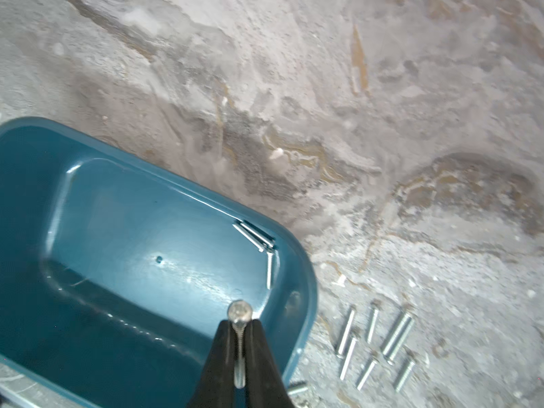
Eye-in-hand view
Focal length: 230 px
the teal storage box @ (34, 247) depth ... 18.1 centimetres
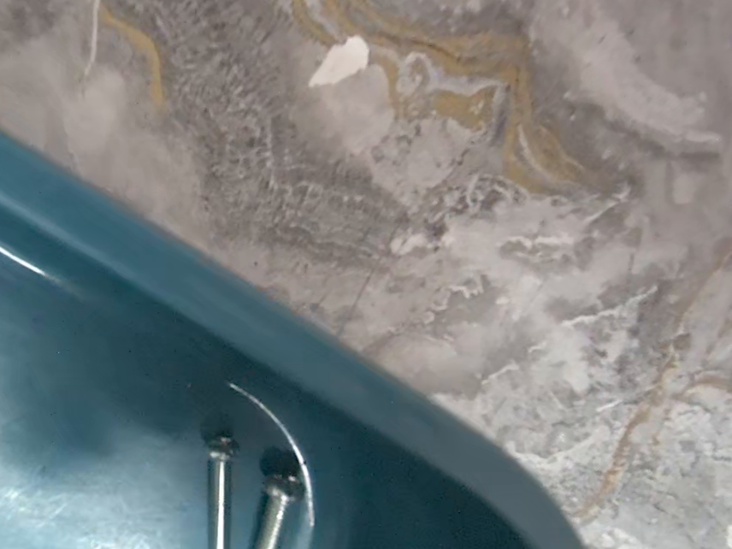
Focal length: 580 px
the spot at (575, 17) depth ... 14.6 centimetres
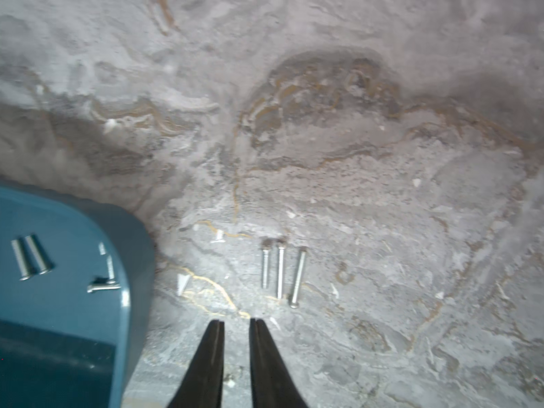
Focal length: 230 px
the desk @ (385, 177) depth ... 18.5 centimetres
